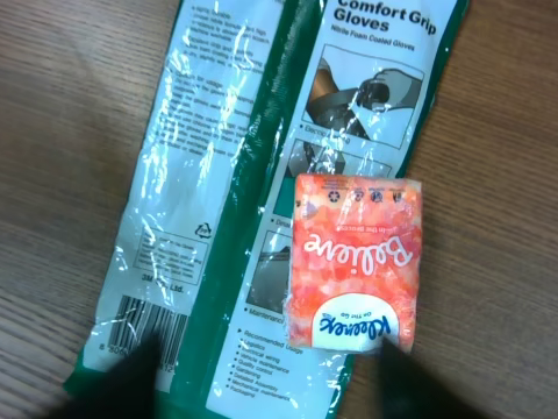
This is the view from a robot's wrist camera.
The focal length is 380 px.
How much is the distance from the point at (308, 134) to the point at (247, 214), in cm?
Answer:
Approximately 5 cm.
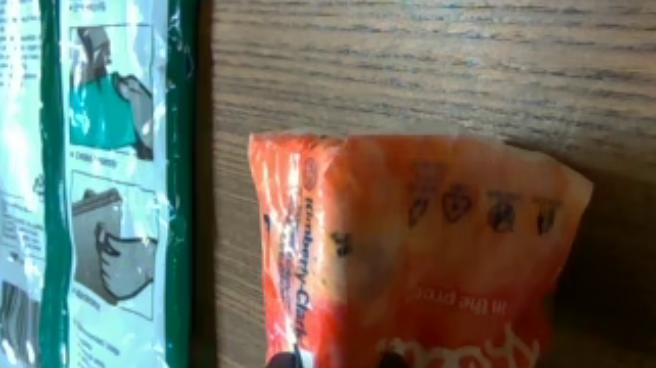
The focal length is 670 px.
How much is the distance from the point at (256, 272) to the point at (201, 187), in cm?
Answer:
Approximately 3 cm.
